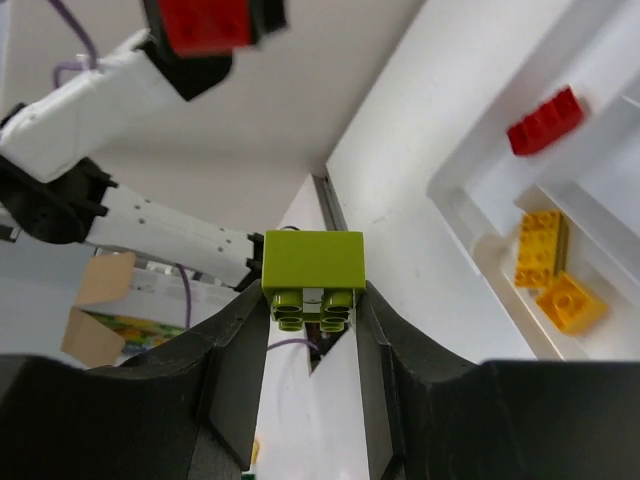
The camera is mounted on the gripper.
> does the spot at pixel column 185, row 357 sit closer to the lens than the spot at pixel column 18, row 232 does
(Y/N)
Y
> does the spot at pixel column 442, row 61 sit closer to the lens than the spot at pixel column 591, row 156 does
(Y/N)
N
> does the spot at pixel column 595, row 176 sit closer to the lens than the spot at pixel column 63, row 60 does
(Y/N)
Y
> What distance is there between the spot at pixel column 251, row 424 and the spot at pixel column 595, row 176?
Between the spot at pixel column 251, row 424 and the spot at pixel column 595, row 176, the distance is 31.9 cm.
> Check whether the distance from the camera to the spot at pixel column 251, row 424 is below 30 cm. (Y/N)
Y
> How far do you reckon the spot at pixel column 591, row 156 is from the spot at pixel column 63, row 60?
The distance from the spot at pixel column 591, row 156 to the spot at pixel column 63, row 60 is 73.9 cm.
